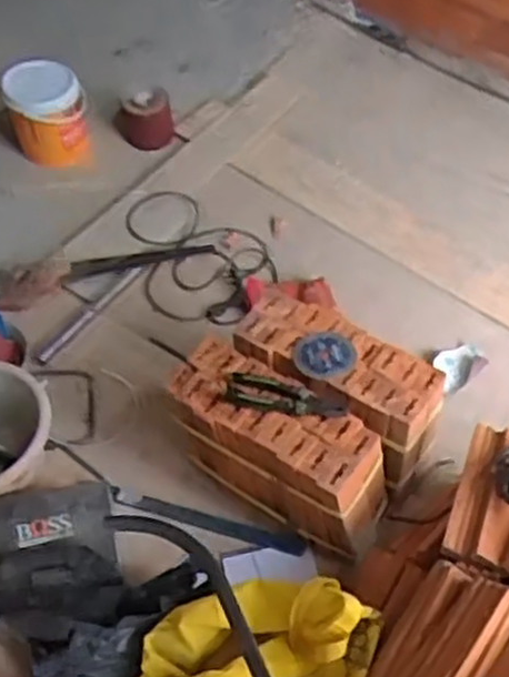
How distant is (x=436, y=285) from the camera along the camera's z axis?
5.690 feet

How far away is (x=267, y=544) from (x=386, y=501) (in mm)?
211

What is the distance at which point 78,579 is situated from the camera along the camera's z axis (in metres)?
1.319

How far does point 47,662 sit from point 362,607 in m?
0.443

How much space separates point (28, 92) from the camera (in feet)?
6.201

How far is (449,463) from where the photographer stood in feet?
4.875

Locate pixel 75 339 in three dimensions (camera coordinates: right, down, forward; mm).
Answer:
(-330, 6, 1656)

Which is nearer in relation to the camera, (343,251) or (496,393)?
(496,393)

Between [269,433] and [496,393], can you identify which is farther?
[496,393]

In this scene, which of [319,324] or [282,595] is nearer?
[282,595]

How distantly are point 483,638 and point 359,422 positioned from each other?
392mm

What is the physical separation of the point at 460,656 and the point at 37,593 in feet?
2.156

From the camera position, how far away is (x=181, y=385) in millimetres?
1341

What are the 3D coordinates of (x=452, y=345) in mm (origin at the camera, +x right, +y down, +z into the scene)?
(390, 14, 1660)

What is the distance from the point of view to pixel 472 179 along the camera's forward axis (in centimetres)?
191.1

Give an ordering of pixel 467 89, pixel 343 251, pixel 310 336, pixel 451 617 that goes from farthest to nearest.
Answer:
pixel 467 89
pixel 343 251
pixel 310 336
pixel 451 617

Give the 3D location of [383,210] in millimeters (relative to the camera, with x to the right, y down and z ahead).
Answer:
(282, -274, 1872)

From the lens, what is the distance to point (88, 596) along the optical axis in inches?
50.08

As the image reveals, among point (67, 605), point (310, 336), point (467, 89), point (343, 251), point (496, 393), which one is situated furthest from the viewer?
point (467, 89)

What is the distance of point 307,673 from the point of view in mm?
1175

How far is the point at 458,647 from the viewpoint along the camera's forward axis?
104.1cm

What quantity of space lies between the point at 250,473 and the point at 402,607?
1.058ft

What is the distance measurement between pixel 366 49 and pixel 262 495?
1.349 metres
